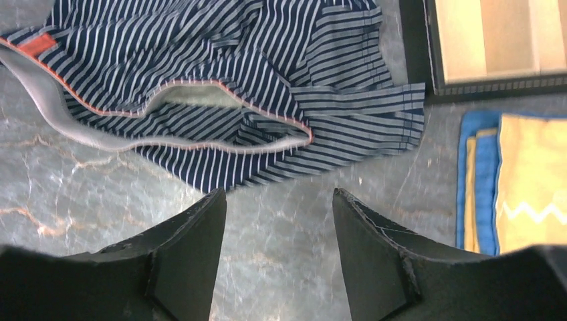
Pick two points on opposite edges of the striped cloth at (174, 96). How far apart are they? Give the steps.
True span ≈ 32.3 cm
Opposite edges: (32, 96), (423, 96)
Apparent span = 423 - 32 = 391 px
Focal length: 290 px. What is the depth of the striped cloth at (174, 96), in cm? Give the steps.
Depth = focal length * true span / apparent span = 290 * 32.3 / 391 = 24.0 cm
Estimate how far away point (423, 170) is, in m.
0.234
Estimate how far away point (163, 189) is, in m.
0.249
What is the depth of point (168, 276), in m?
0.074
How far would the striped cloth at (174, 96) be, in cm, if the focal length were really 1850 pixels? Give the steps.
Depth = focal length * true span / apparent span = 1850 * 32.3 / 391 = 152.8 cm
